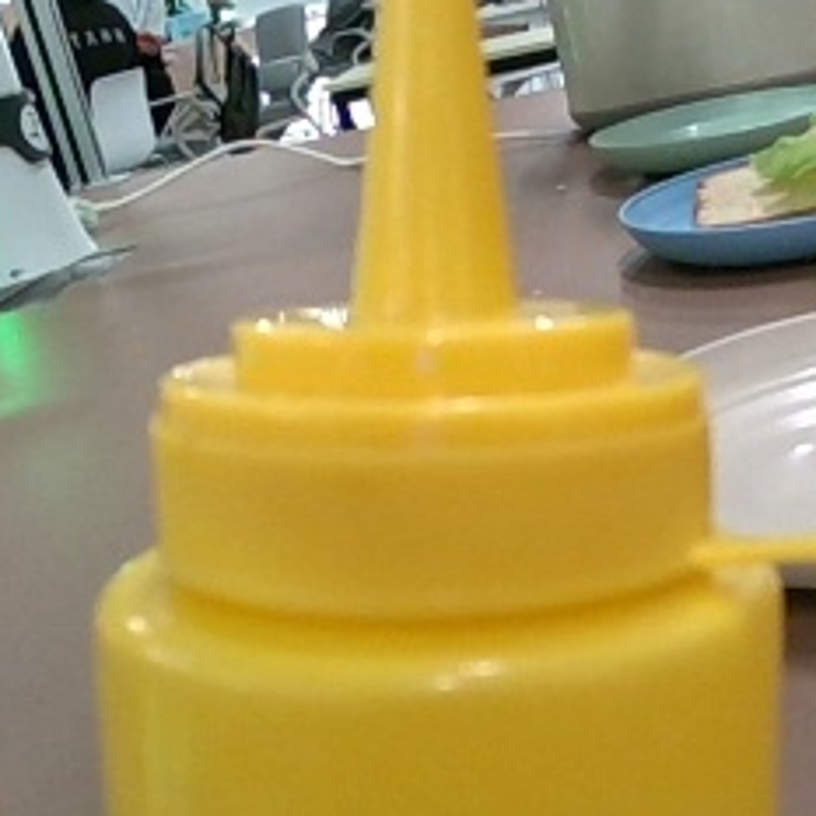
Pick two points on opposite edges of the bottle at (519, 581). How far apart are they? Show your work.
Physical span ≈ 4.7 cm
Edge pixels: (113, 581), (775, 581)
Apparent span = 775 - 113 = 662 px
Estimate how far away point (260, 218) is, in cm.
116.5
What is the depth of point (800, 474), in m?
0.431
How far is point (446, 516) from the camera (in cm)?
8.4
